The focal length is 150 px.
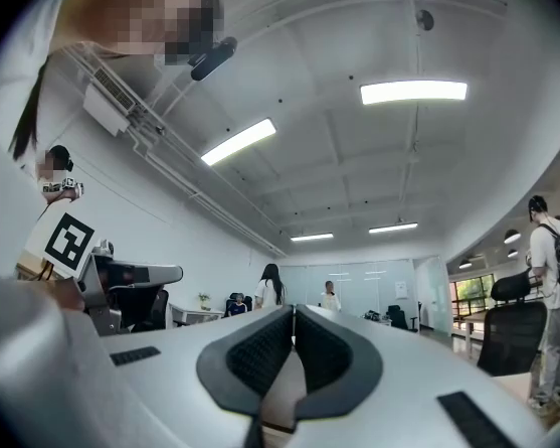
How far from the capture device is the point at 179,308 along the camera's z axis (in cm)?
214.0

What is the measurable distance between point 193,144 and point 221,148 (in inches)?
56.49

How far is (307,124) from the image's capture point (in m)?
2.302

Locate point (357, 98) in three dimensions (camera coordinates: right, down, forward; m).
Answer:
(1.092, -1.876, 1.714)

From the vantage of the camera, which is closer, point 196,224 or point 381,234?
point 196,224

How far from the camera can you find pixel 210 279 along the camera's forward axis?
3242 millimetres

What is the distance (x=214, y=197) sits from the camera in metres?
3.551

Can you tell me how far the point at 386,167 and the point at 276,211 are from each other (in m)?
3.295

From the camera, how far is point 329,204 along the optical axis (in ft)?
13.710

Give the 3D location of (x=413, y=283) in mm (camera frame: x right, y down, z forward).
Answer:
(3612, 1601, 3063)

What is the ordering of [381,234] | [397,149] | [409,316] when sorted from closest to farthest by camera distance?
[397,149]
[409,316]
[381,234]

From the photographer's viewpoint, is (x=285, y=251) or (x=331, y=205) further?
(x=285, y=251)

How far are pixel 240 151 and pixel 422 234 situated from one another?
5.452 metres

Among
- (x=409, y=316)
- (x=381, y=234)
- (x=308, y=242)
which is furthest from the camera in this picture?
(x=308, y=242)

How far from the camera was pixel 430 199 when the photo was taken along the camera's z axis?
289.6cm

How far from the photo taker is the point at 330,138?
7.832 feet

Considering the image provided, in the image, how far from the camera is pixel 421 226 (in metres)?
3.590

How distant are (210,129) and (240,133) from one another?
1.339 m

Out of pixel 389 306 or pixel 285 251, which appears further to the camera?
pixel 285 251

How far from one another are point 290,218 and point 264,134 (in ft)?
11.161

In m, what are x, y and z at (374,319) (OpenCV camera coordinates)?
(2.009, 2.064, 2.562)

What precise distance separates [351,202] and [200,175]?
3.866 m

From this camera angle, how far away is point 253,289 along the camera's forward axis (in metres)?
4.319
